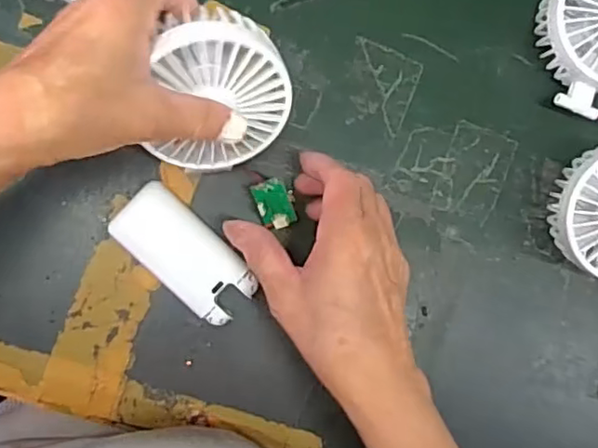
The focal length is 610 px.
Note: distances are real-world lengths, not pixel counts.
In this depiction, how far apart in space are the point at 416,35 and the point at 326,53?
6.4 centimetres

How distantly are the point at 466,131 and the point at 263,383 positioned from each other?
216mm

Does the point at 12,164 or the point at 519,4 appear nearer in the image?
the point at 12,164

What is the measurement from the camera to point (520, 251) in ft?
1.381

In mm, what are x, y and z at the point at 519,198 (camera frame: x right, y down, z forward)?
(151, -18, 421)

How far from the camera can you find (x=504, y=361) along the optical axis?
1.385ft

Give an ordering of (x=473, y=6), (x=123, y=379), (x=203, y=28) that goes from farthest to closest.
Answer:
(x=473, y=6) → (x=123, y=379) → (x=203, y=28)

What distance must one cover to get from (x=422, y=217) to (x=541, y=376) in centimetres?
14.0

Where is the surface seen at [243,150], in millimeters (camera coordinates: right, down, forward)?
(-33, -44, 361)

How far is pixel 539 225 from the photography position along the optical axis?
41.9 cm

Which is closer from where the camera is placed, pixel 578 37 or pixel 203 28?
pixel 203 28

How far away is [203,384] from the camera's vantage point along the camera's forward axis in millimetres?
391

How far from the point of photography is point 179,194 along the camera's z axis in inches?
15.17

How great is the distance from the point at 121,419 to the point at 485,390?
0.240 metres

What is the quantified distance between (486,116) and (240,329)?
22.0cm

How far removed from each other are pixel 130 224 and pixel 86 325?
0.227ft

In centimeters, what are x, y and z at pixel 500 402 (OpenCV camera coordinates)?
(13.8, 12.3, 41.9)

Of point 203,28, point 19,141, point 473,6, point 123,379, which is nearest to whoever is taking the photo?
point 19,141

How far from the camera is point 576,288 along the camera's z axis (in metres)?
0.427

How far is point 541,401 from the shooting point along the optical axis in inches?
16.71

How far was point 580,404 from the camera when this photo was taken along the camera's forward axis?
0.429 meters

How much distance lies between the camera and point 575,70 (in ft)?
1.272

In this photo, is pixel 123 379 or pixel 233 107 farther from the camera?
pixel 123 379
